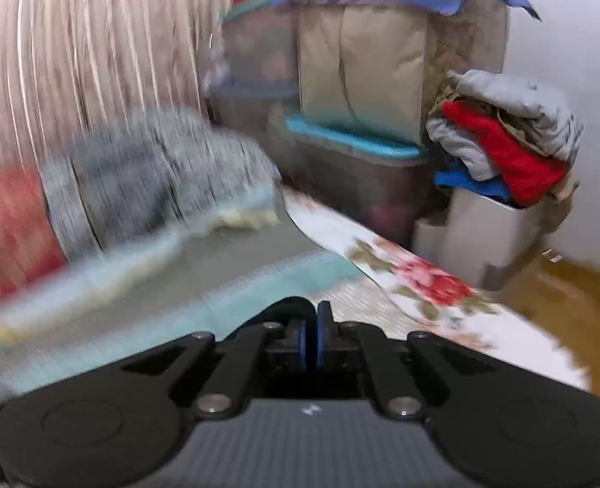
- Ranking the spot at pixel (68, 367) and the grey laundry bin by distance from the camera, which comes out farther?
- the grey laundry bin
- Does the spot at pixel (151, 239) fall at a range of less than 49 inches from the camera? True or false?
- true
